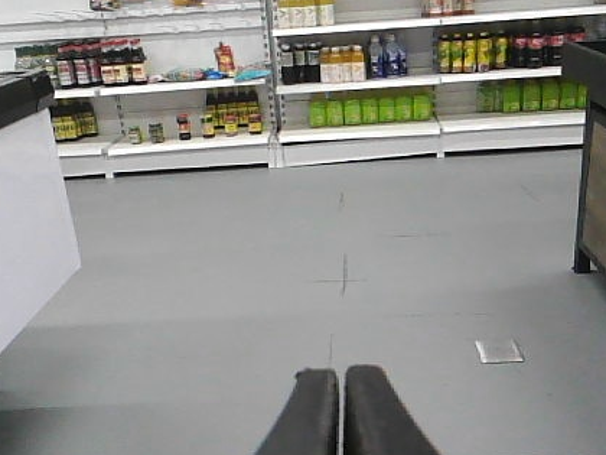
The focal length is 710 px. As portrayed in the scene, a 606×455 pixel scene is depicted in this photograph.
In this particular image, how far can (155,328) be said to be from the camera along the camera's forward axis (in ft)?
7.449

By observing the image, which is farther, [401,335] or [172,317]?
[172,317]

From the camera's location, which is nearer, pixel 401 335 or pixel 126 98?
pixel 401 335

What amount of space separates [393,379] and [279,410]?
31.4 centimetres

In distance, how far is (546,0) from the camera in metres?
3.928

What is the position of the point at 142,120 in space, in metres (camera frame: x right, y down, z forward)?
(-0.952, -0.633, 4.297)

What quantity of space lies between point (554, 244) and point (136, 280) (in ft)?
5.098

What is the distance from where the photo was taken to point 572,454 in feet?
5.005

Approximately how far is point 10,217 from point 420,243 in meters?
1.605

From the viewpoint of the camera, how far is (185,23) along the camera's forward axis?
162.42 inches

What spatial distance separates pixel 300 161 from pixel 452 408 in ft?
7.927

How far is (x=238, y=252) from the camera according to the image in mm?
2821

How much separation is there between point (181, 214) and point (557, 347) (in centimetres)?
191.7

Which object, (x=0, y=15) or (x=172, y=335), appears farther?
(x=0, y=15)

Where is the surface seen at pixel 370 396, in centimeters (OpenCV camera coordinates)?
(1.0, 2.5, 10.4)

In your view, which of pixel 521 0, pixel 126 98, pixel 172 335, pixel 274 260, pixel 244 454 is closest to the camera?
pixel 244 454

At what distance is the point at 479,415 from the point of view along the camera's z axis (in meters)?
1.689

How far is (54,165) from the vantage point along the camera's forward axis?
1788 millimetres

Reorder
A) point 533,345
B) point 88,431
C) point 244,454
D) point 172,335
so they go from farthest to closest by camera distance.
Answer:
point 172,335 > point 533,345 > point 88,431 > point 244,454

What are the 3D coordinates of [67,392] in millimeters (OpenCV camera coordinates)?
(-636, 446, 1958)

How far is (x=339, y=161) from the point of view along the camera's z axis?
394.7 centimetres

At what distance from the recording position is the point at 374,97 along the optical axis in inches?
157.64

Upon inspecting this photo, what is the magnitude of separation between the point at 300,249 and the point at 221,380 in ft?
3.093
